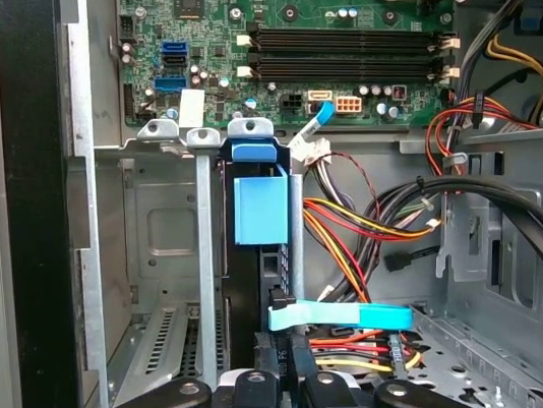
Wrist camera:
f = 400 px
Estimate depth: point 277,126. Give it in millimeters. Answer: 292 millimeters.
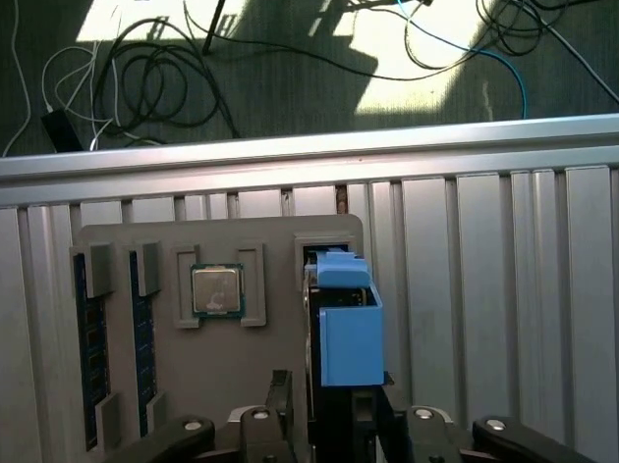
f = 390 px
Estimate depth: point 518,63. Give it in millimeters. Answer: 1086 millimeters.
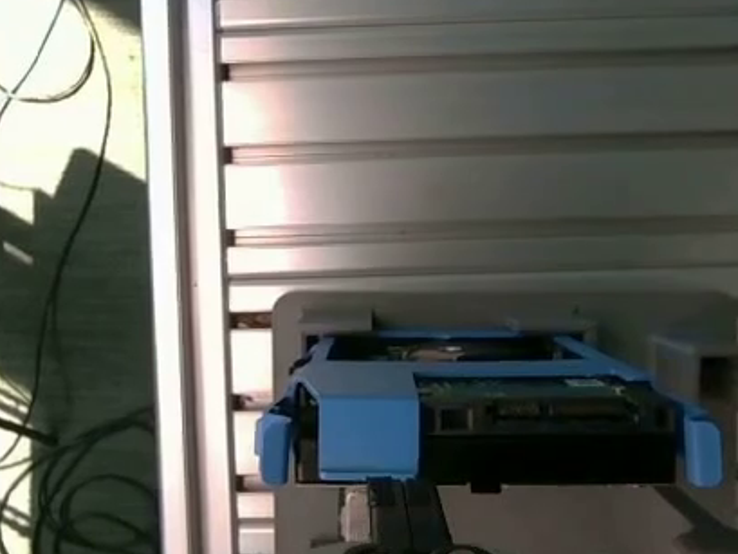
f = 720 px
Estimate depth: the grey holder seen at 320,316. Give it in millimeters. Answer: 326 millimeters.
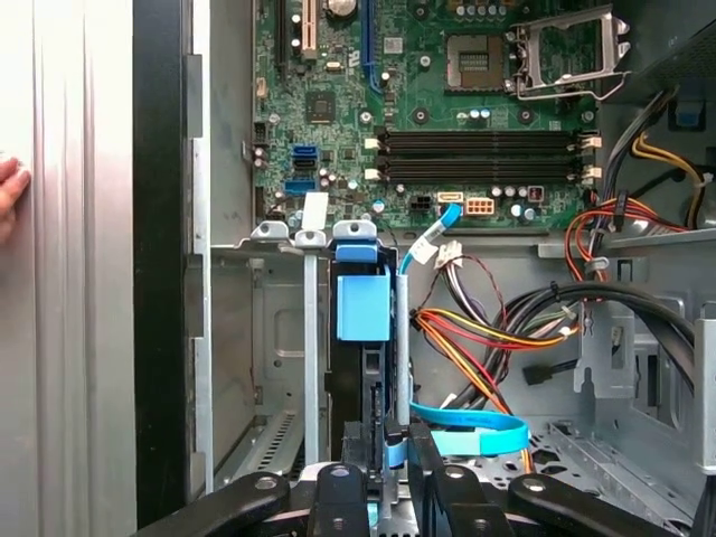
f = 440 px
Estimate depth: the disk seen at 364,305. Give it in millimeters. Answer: 177 millimeters.
